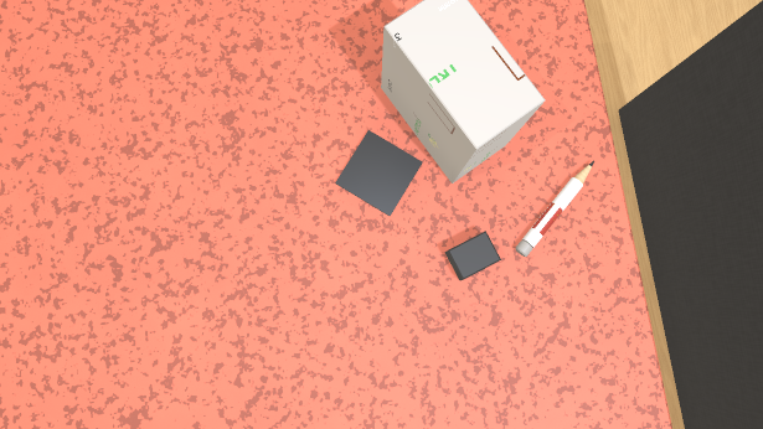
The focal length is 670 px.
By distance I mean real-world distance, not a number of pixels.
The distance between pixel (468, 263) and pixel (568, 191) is 0.093m.
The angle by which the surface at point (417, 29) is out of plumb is 90°.
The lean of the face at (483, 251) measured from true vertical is 90°.
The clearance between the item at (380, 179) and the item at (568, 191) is 0.089m.
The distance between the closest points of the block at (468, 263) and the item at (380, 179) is 0.047m.
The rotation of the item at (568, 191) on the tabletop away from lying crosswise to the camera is 50°.
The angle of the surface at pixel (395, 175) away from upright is 90°.
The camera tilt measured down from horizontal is 83°.
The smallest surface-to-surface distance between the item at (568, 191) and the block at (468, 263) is 0.016m.
